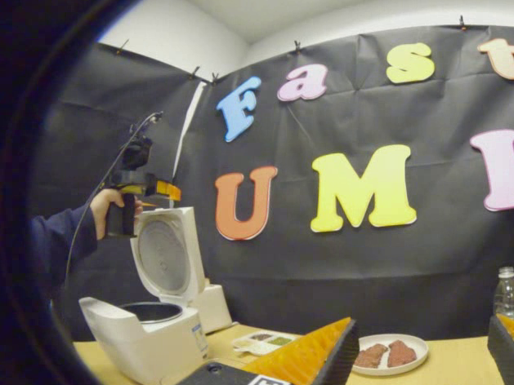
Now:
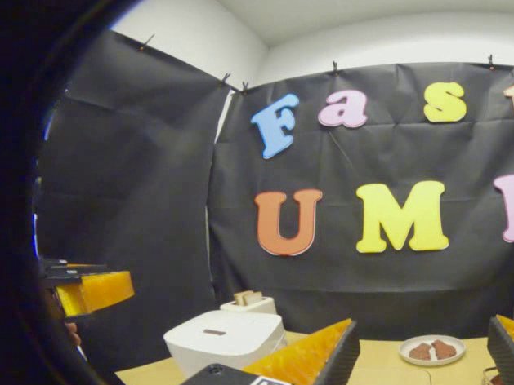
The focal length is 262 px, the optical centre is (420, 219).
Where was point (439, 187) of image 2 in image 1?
[404, 151]
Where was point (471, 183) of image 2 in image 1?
[442, 145]
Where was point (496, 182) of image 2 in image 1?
[473, 140]
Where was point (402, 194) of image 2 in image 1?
[361, 162]
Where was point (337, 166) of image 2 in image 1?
[294, 140]
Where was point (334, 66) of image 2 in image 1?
[297, 45]
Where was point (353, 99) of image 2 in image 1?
[313, 73]
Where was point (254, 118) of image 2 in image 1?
[219, 105]
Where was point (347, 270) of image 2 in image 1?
[303, 254]
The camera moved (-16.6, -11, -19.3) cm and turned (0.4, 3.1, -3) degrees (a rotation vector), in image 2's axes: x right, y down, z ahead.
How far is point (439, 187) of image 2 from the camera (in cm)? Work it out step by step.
Same point in image 1: (404, 151)
Lens distortion: too large to triangulate
Depth by eye ≈ 106.1 cm
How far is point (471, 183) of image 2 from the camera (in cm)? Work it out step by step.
Same point in image 1: (442, 145)
Lens distortion: too large to triangulate
Depth by eye ≈ 105.5 cm
